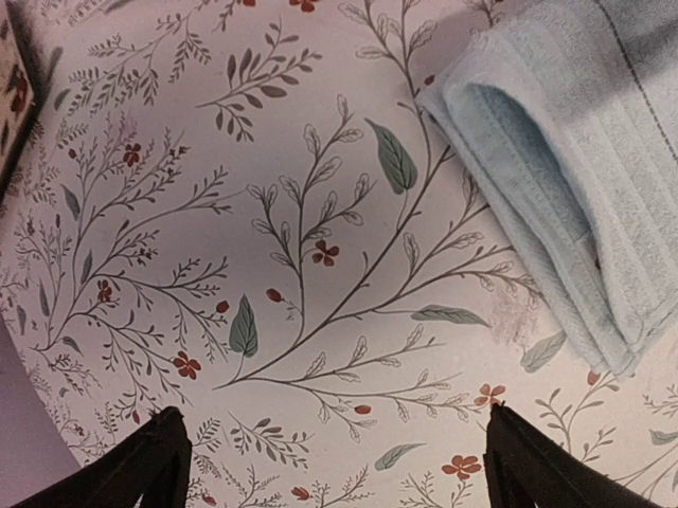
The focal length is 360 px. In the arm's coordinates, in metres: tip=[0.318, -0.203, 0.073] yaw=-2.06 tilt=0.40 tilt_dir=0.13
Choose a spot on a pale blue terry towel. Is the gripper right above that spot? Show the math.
Pale blue terry towel: pixel (556, 106)
Going straight down, the gripper lands at: (373, 343)
Error right in the image ≈ 0.072 m
Error up in the image ≈ 0.101 m
Image right, in the arm's axes = (cos(yaw), sin(yaw)) = (cos(-2.06), sin(-2.06)) = (-0.470, -0.883)
Image up, in the arm's axes = (-sin(yaw), cos(yaw)) = (0.883, -0.470)
Move = error right · image right + error up · image up = 0.072 · (-0.470, -0.883) + 0.101 · (0.883, -0.470) = (0.055, -0.111) m
Target = tip + move = (0.318, -0.203) + (0.055, -0.111) = (0.373, -0.314) m
Distance to move = √(0.055² + (-0.111)²) = 0.124 m
Lined up (within 0.02 m)? 0.124 ≥ 0.02, so no
